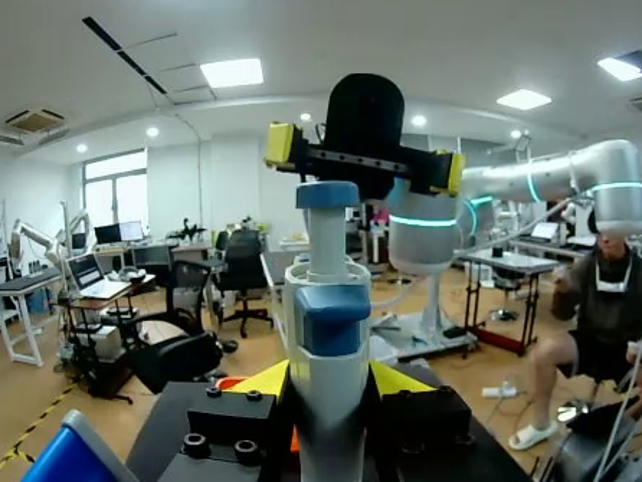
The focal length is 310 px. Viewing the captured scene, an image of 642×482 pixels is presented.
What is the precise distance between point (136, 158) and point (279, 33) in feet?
13.716

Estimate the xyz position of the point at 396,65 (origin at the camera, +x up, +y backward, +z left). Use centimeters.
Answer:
(184.9, -275.9, -77.9)

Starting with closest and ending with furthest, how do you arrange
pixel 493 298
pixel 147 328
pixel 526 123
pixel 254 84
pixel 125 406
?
pixel 125 406, pixel 147 328, pixel 254 84, pixel 493 298, pixel 526 123

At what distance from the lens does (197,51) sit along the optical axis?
2.147 metres

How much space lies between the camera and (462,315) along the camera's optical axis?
294.3 cm

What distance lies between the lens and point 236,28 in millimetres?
1904

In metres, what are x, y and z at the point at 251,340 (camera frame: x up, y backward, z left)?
(-0.921, -2.692, 0.652)

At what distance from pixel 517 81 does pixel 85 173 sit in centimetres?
735.1

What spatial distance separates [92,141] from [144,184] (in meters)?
1.447

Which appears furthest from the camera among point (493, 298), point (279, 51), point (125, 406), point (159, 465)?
point (493, 298)

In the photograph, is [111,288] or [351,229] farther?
[351,229]

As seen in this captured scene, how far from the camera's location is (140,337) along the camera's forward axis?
2.584 m

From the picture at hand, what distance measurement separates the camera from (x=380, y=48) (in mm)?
2407

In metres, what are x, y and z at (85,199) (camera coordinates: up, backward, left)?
(0.877, -4.781, 4.742)

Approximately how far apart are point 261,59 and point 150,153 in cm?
338.0

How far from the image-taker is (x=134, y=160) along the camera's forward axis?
4853 mm

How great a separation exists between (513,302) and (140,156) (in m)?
6.422

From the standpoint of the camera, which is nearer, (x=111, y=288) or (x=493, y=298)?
(x=111, y=288)

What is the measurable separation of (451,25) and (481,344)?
2.686 m

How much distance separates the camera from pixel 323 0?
5.411ft

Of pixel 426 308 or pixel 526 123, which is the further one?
pixel 526 123

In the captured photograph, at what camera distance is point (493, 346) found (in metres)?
2.173

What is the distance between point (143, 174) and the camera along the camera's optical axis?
4.911 metres
